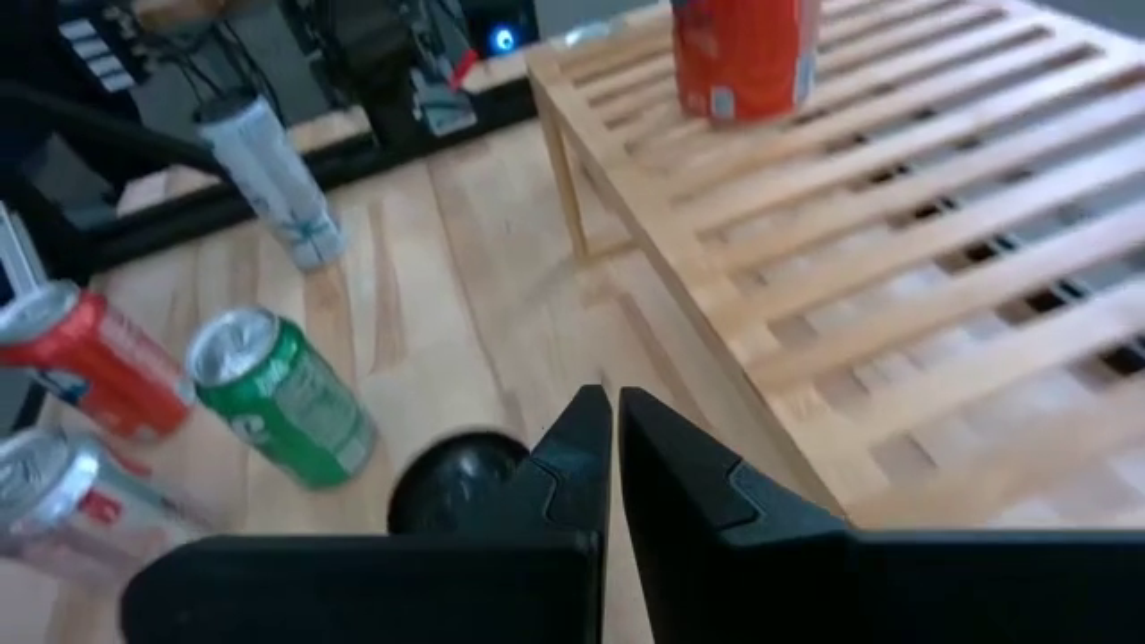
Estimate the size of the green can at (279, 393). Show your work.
True size: about 13.0 cm
Edge pixels: (210, 324), (358, 472)
Apparent size = sqrt((358 - 210)^2 + (472 - 324)^2) = 209 px
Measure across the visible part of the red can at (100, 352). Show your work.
True size: about 6.7 cm
Edge pixels: (68, 403), (123, 317)
Apparent size = sqrt((123 - 68)^2 + (403 - 317)^2) = 102 px
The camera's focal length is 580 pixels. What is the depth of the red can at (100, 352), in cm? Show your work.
Distance from the camera = focal length * true size / apparent size = 580 * 6.7 / 102 = 38.1 cm
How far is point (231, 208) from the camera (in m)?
0.632
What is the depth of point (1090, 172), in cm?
22.1
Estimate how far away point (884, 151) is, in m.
0.252
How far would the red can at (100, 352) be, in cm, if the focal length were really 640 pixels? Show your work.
Distance from the camera = focal length * true size / apparent size = 640 * 6.7 / 102 = 42.0 cm
